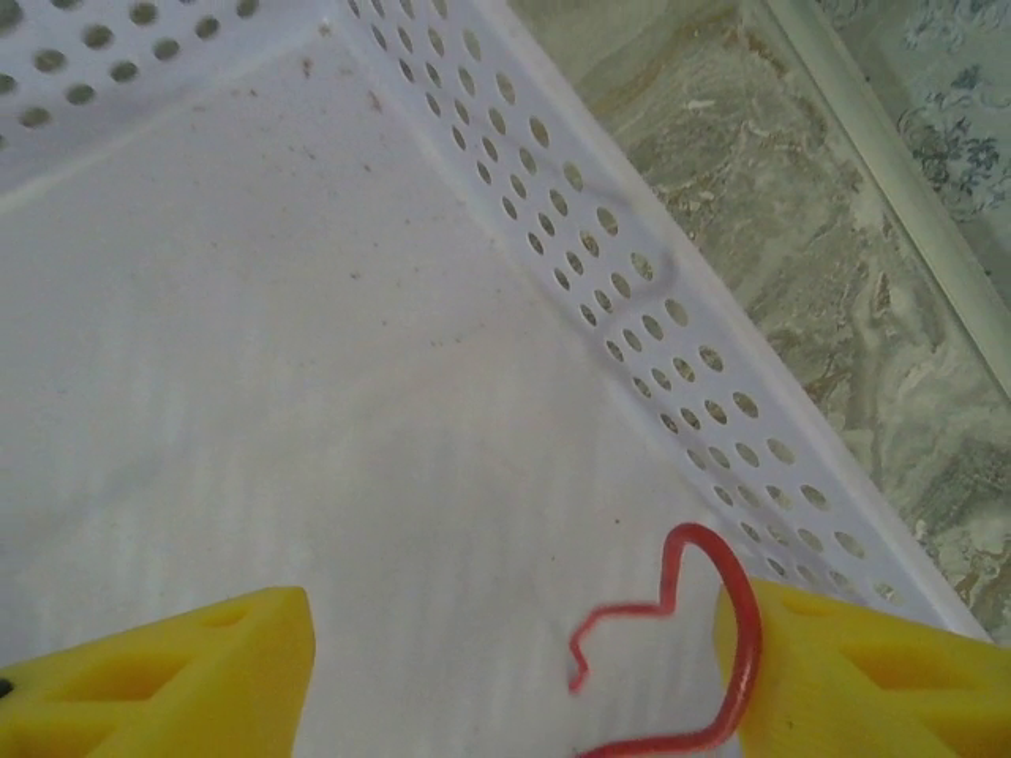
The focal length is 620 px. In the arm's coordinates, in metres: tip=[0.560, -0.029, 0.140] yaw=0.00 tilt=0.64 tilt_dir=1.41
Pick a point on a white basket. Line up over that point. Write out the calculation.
White basket: pixel (281, 371)
Going straight down, the gripper lands at: (473, 550)
Error right in the picture ~ -0.064 m
Error up in the picture ~ 0.060 m
Picture right, in the arm's axes = (cos(yaw), sin(yaw)) = (cos(0.00), sin(0.00)) = (1.000, 0.000)
Picture up, in the arm's axes = (-sin(yaw), cos(yaw)) = (0.000, 1.000)
Move = error right * picture right + error up * picture up = -0.064 * (1.000, 0.000) + 0.060 * (0.000, 1.000) = (-0.064, 0.060) m
New position = tip + move = (0.560, -0.029) + (-0.064, 0.060) = (0.496, 0.031) m
Length of the move = sqrt((-0.064)**2 + 0.060**2) = 0.088 m
Lined up to begin with (within 0.02 m)? 0.088 >= 0.02, so no
